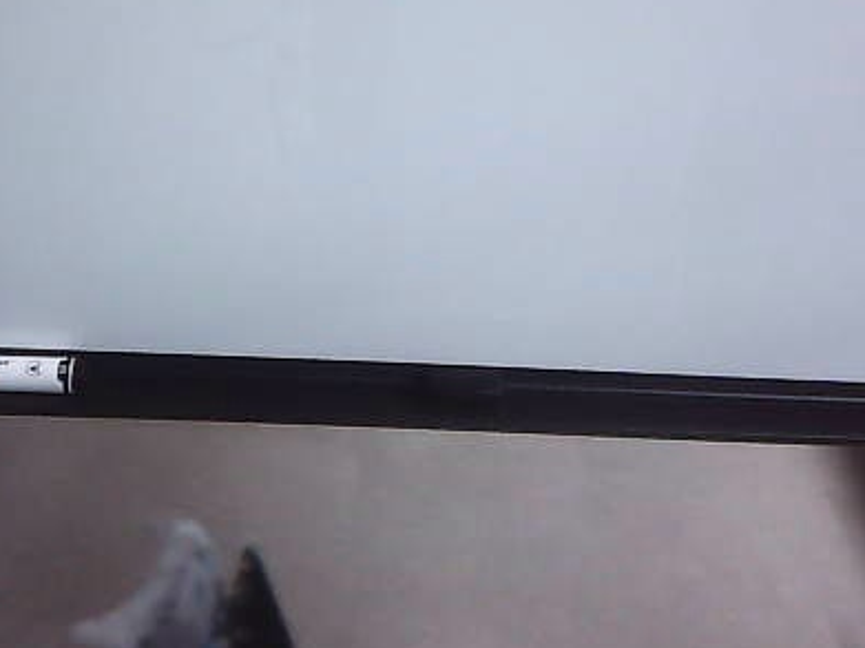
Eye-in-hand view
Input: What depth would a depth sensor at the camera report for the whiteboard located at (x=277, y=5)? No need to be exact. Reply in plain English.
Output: It's roughly 0.38 meters from the lens.
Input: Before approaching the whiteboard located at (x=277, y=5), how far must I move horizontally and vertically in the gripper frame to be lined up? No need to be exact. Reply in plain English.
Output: You'd move 0.01 meters left and 0.04 meters down.
